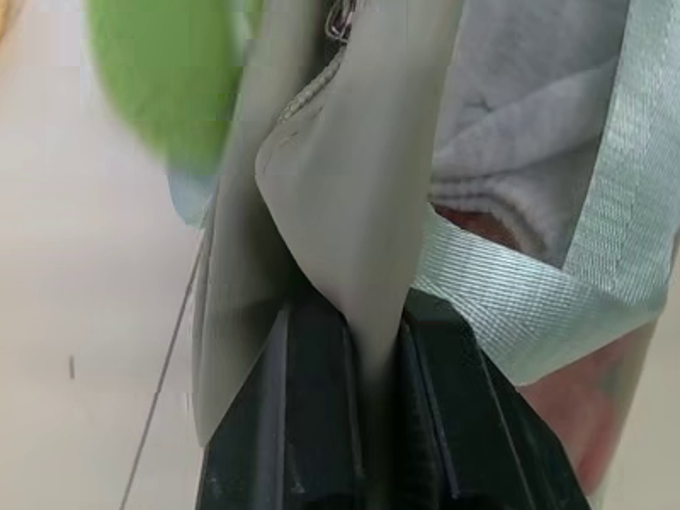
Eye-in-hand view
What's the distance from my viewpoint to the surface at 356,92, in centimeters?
7.7cm.
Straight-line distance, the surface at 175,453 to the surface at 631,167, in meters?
0.191m.
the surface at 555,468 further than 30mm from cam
Yes.
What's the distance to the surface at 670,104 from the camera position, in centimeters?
13.8cm.
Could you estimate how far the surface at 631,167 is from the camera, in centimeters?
13.1cm.
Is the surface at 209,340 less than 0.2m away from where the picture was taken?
Yes.
